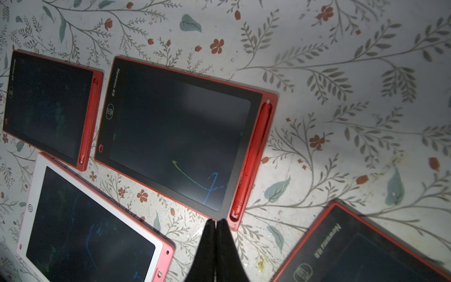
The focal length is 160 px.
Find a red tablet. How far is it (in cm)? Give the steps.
Pixel: (54, 89)
Edge pixels: (42, 150), (58, 61)
Apparent size = √((58 - 42)² + (150 - 61)²) = 90 px
True size ≈ 14.1 cm
Distance from the camera = focal length · true size / apparent size = 160 · 14.1 / 90 = 25.1 cm
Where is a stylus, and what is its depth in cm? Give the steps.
Pixel: (263, 116)
Edge pixels: (233, 220), (268, 100)
Apparent size = √((268 - 233)² + (220 - 100)²) = 125 px
True size ≈ 12.6 cm
Distance from the camera = focal length · true size / apparent size = 160 · 12.6 / 125 = 16.1 cm
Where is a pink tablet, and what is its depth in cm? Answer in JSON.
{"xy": [83, 241], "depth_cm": 23.7}
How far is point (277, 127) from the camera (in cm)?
16.3
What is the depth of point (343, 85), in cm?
14.5
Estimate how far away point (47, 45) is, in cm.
26.7
